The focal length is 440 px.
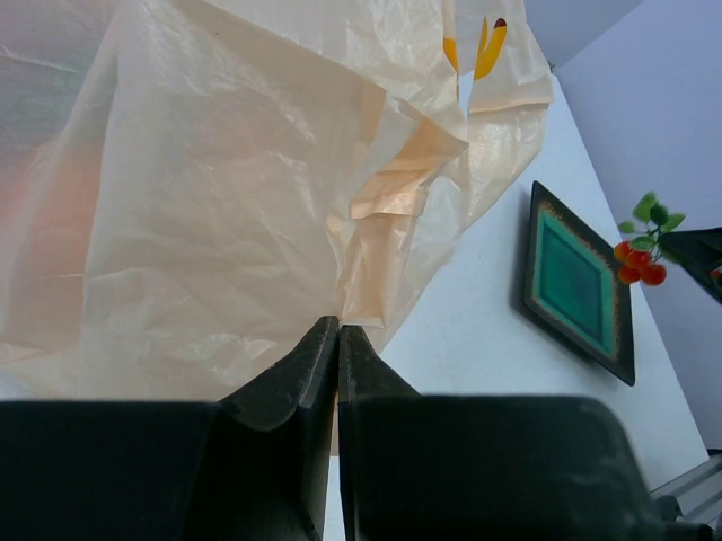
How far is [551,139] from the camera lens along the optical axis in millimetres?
716

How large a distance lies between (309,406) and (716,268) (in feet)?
1.42

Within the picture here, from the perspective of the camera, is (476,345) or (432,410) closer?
(432,410)

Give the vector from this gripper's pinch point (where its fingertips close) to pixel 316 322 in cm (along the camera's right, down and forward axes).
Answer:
(-0.7, -0.3, -1.3)

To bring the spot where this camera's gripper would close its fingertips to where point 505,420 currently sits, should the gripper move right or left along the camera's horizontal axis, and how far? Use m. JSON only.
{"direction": "right", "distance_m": 0.017}

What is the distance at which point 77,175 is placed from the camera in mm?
190

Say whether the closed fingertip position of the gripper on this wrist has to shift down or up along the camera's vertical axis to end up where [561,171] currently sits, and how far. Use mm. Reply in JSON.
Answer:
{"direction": "up", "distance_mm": 184}

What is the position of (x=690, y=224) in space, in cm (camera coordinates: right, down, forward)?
(51.9, -8.2, 67.6)

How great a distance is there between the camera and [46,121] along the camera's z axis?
0.668ft

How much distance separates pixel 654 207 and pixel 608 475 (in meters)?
0.52

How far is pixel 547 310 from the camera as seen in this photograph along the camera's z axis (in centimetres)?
49.9

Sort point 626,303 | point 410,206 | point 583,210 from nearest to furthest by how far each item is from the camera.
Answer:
point 410,206 → point 626,303 → point 583,210

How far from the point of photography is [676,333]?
0.69 m

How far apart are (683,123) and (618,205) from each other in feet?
0.49

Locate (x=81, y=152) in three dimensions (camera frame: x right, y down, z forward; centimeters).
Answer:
(-12.1, -5.5, 19.3)

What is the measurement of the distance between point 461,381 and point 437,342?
1.68 inches

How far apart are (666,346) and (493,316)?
431mm

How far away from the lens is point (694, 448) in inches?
23.68

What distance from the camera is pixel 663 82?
70.3cm

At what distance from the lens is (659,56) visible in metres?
0.71

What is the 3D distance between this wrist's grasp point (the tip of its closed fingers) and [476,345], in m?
0.32

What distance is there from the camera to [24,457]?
31mm

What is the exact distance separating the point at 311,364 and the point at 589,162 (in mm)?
821

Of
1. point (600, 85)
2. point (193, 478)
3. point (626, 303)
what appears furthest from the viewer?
point (600, 85)

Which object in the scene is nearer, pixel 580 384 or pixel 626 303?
pixel 580 384

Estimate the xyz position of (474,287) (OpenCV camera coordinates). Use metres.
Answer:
(0.125, 0.011, 0.467)
